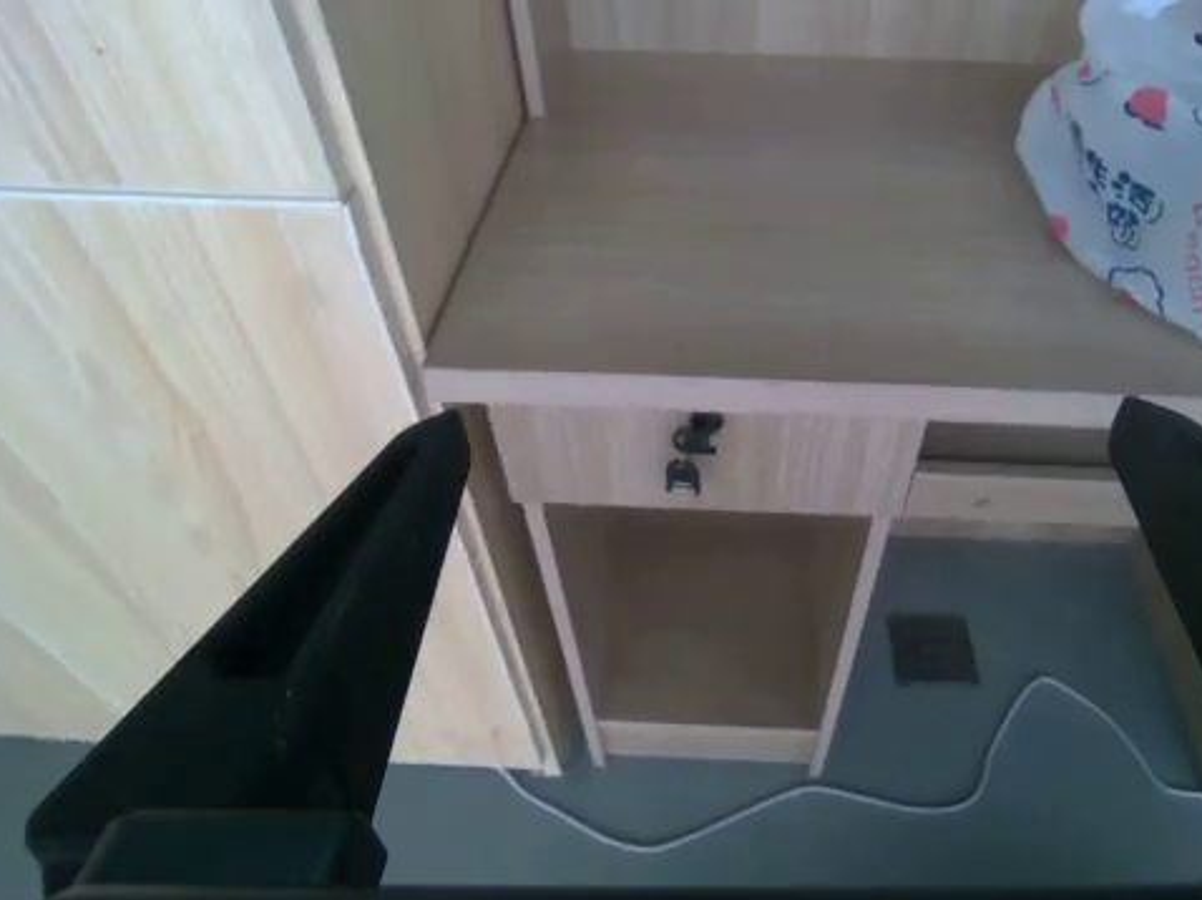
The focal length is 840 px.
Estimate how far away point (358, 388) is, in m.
0.510
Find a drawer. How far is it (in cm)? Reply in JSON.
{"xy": [795, 463], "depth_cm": 56.4}
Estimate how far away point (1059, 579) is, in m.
1.188
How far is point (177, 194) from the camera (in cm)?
41.9
